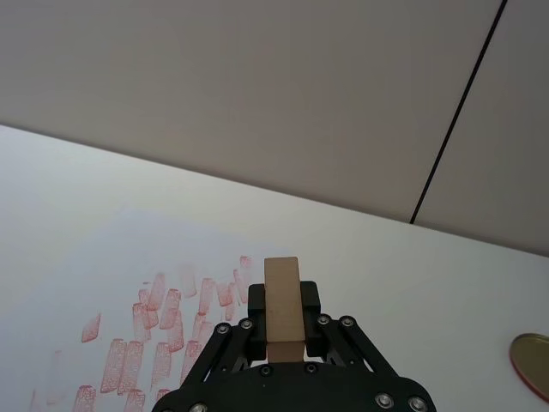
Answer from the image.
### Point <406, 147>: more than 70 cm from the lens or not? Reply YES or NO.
NO

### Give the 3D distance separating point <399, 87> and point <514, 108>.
Measured in 3D, the distance from point <399, 87> to point <514, 108> is 11.1 cm.

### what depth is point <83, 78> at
Measured from the camera, point <83, 78> is 45.2 cm away.

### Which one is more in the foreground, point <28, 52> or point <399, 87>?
In this photo, of point <28, 52> and point <399, 87>, the one closer to the camera is point <399, 87>.

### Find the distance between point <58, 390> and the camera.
The distance from the camera to point <58, 390> comes out to 24.8 cm.

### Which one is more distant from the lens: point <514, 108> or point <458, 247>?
Comparing point <458, 247> and point <514, 108>, the more distant object is point <458, 247>.

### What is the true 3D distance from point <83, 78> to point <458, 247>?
Measured in 3D, the distance from point <83, 78> to point <458, 247> is 52.8 cm.

